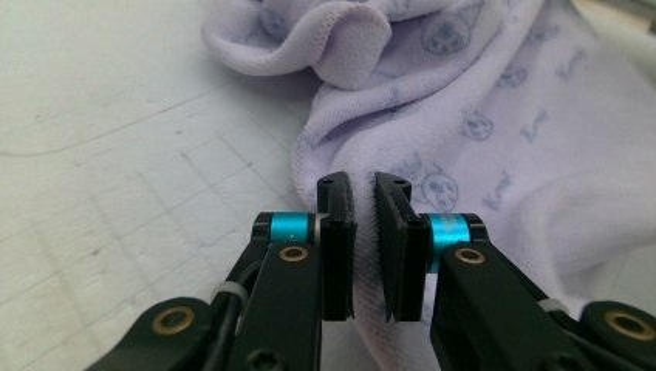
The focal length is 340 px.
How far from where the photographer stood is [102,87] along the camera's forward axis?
6.86 inches

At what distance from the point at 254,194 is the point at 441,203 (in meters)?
0.08

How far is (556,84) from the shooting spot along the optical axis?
0.19m

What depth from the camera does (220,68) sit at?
0.20m

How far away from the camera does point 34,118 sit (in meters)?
0.16

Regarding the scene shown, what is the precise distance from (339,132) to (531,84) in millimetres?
116

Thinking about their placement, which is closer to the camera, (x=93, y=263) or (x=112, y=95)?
(x=93, y=263)

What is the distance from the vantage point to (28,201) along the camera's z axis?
0.423 feet

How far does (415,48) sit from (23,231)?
0.18 meters

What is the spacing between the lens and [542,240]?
0.394ft

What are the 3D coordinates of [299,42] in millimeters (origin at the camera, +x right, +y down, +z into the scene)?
(-12, -61, 144)

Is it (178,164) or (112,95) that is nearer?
(178,164)

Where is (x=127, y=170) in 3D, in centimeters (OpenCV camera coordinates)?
(-8.6, -0.6, 14.4)

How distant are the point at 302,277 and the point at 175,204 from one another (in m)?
0.09

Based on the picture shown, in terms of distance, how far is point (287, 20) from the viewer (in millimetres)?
185

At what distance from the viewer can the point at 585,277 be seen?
0.408 feet

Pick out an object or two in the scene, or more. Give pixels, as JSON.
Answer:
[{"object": "towel", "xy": [481, 116]}]

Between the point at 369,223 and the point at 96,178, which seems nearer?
the point at 369,223
